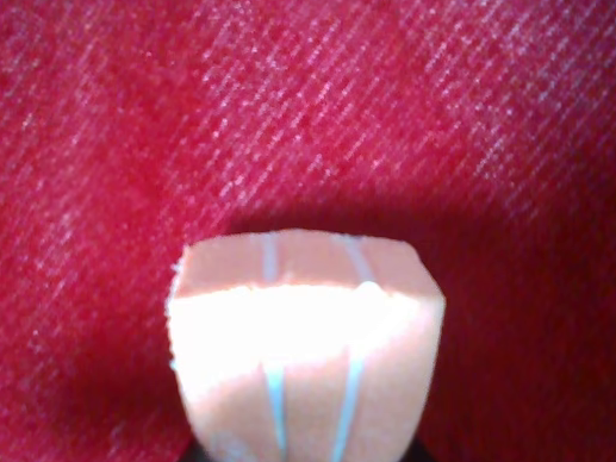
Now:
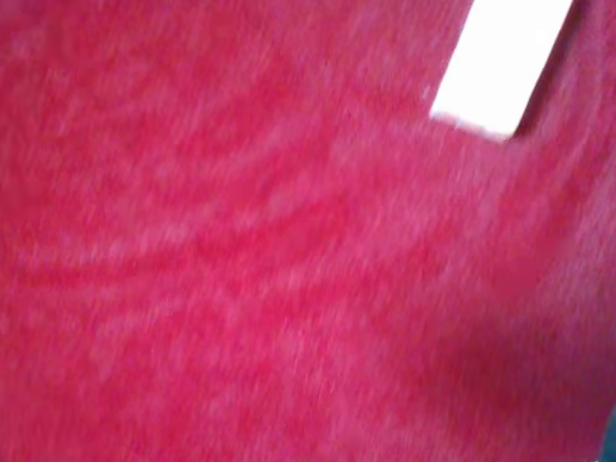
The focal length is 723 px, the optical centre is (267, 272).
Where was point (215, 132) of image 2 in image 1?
out of view
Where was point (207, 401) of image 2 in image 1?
out of view
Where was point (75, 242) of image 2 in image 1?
out of view
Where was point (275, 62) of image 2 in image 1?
out of view
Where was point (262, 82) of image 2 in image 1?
out of view
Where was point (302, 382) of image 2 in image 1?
out of view
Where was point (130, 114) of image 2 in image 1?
out of view
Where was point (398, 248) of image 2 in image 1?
out of view
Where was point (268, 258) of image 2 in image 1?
out of view
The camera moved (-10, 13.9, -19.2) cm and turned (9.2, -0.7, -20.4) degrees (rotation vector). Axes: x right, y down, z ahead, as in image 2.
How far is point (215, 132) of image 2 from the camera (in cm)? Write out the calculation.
Same point in image 1: out of view, so can't triangulate
Depth ~ 33.2 cm
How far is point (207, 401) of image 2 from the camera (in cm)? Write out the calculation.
Same point in image 1: out of view, so can't triangulate
Depth ~ 34.1 cm
